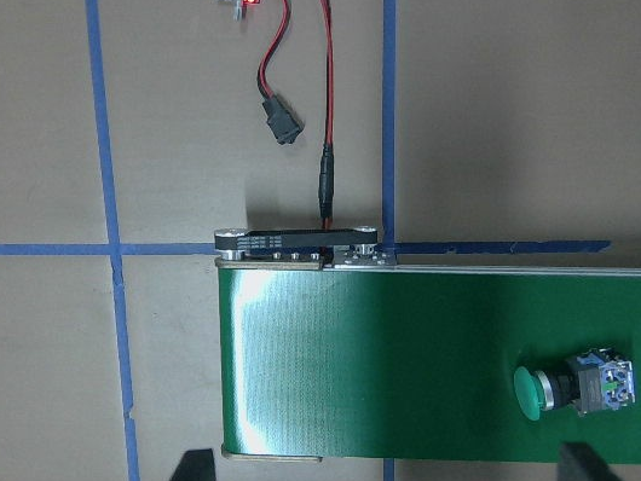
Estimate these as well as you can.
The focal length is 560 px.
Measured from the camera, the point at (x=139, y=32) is 463mm away.
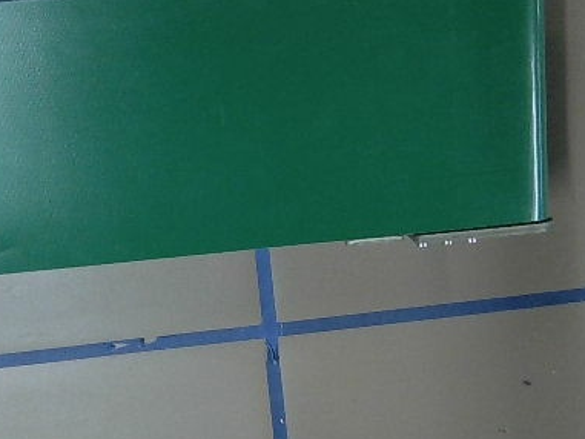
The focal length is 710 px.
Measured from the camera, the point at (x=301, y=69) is 395mm away.
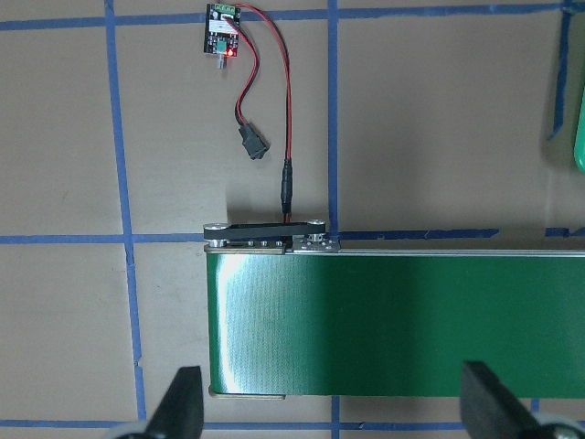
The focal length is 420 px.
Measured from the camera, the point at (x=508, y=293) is 414mm away.
